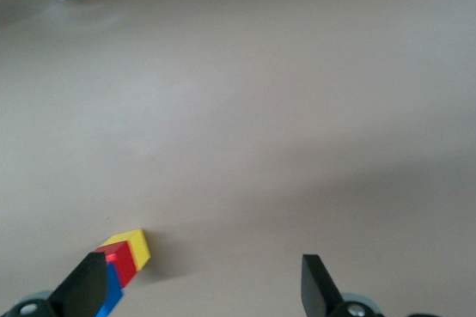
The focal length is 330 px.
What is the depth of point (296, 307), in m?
0.501
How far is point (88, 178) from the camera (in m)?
0.521
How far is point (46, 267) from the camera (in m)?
0.544
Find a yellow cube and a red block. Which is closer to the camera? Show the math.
Yellow cube: pixel (135, 237), depth ~ 49.5 cm
Red block: pixel (118, 252), depth ~ 43.7 cm
Depths: 43.7 < 49.5
Closer: red block
